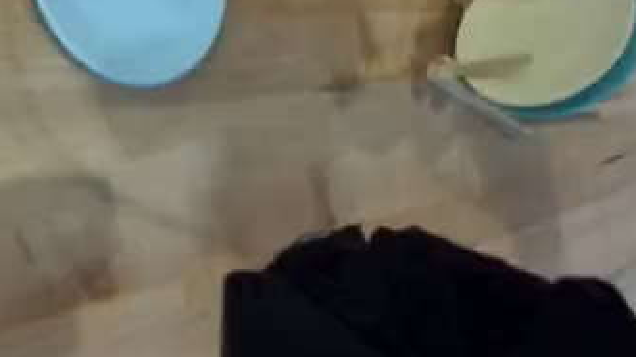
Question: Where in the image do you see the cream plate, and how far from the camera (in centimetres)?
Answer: <544, 27>, 51.2cm

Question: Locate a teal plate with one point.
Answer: <625, 62>

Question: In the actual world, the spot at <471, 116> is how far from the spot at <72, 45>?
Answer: 34.6cm.

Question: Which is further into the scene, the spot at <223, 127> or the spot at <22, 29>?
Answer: The spot at <223, 127>.

